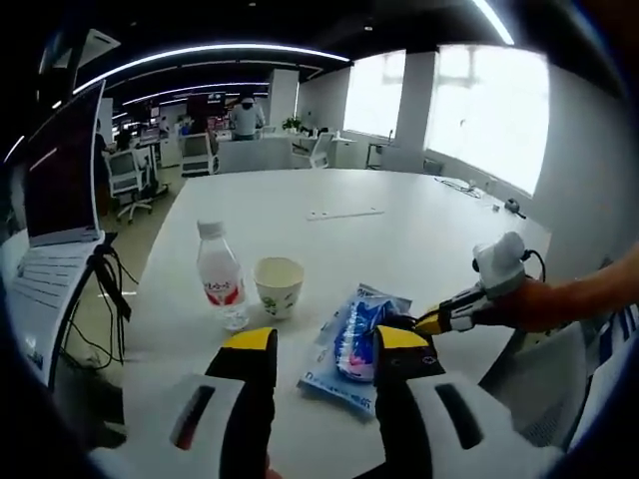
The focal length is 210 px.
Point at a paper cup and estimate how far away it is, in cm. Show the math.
Position in the image: (278, 276)
Opposite edges: (257, 288), (301, 288)
Apparent span = 301 - 257 = 44 px
Physical span ≈ 5.9 cm
Depth = focal length * physical span / apparent span = 210 * 5.9 / 44 = 28.2 cm
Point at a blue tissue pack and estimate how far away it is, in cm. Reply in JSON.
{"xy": [340, 371], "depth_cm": 22.8}
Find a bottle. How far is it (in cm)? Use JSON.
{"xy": [218, 266], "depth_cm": 21.4}
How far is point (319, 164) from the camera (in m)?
2.661
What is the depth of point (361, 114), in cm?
376.4
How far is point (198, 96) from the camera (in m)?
2.180
